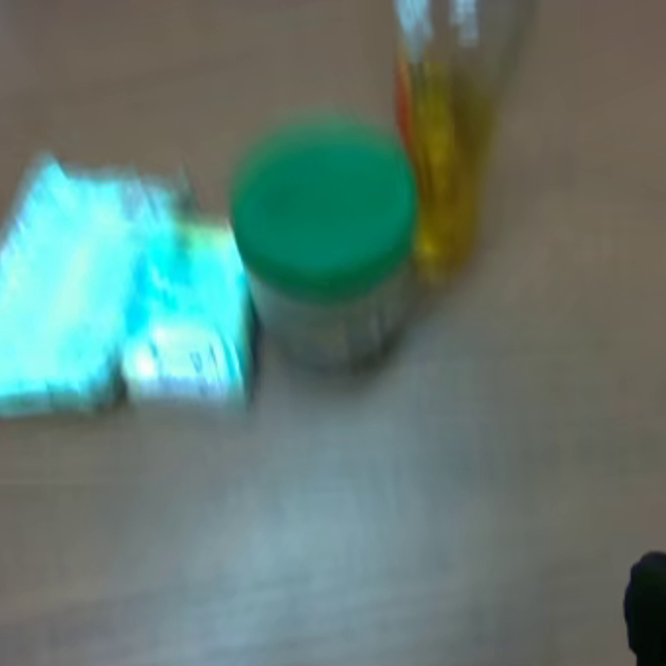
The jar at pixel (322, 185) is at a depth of 21.4 centimeters.
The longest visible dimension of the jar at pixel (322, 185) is 9.7 centimeters.
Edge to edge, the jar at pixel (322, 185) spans 5.8 centimeters.
